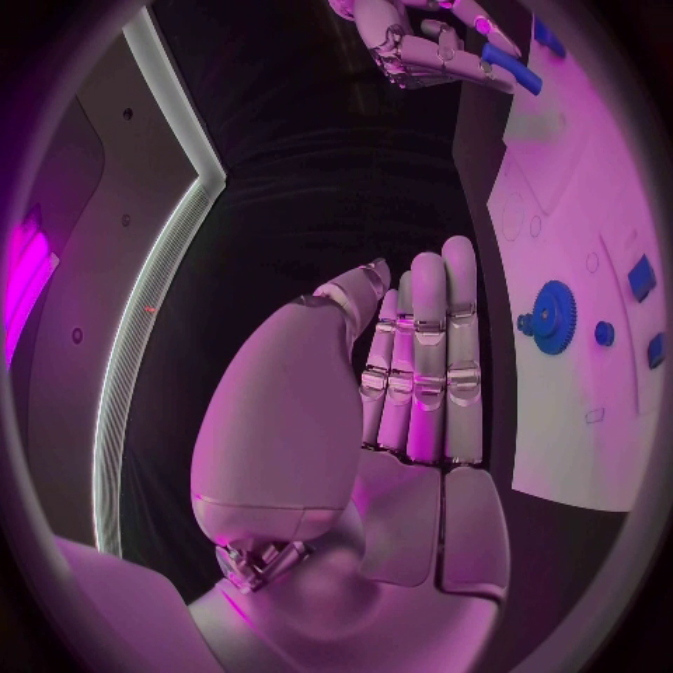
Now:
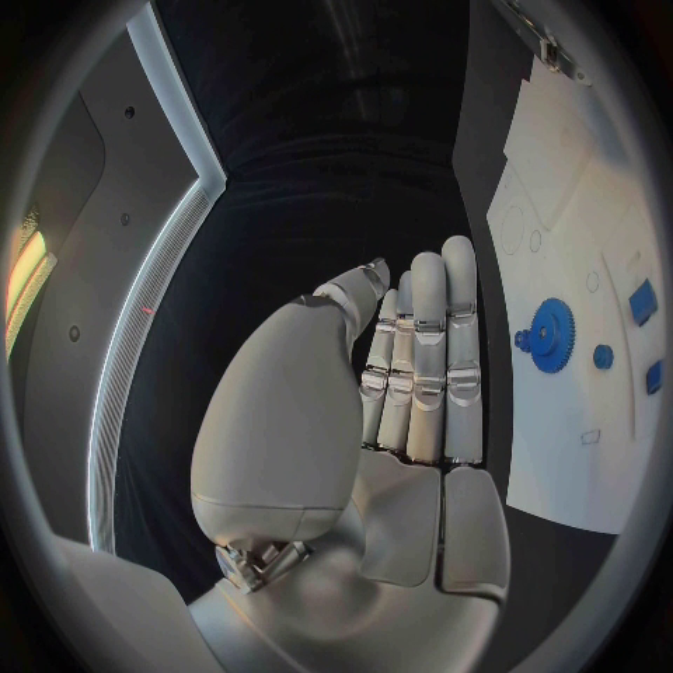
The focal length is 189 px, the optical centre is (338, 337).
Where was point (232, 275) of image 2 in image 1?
[234, 271]
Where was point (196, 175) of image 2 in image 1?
[196, 174]
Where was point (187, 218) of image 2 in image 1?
[187, 216]
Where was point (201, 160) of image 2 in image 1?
[200, 159]
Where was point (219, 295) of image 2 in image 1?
[221, 291]
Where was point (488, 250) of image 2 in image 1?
[489, 237]
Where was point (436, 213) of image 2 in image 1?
[437, 204]
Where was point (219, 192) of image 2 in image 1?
[219, 190]
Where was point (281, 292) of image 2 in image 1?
[282, 286]
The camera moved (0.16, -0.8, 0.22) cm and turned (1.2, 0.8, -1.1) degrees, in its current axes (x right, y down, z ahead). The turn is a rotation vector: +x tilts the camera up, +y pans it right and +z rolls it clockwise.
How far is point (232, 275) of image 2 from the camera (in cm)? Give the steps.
Match in image 1: (234, 271)
Lens distortion: too large to triangulate
Depth ≈ 86.2 cm
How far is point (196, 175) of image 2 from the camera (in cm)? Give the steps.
Match in image 1: (196, 174)
Lens distortion: too large to triangulate
Depth ≈ 105.9 cm
